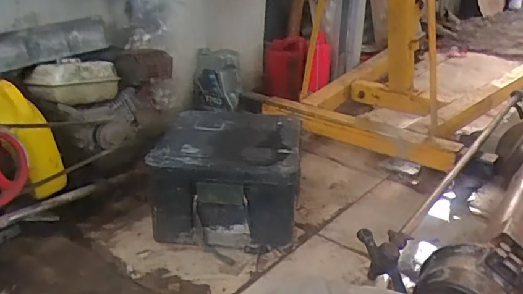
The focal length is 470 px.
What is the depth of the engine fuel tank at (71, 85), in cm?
119.2
